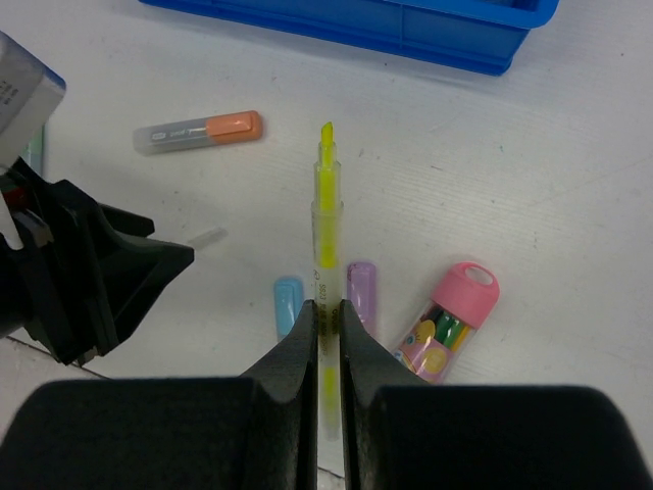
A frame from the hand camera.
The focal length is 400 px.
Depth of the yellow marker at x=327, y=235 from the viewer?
Close to 12.3 centimetres.
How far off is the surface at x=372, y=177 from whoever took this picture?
33.4 centimetres from the camera.
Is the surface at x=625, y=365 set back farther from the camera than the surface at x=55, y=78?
Yes.
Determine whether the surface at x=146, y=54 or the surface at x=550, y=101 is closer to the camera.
That's the surface at x=550, y=101.
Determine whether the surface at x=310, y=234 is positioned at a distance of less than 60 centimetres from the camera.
Yes.
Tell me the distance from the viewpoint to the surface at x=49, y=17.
About 38.2 centimetres from the camera.
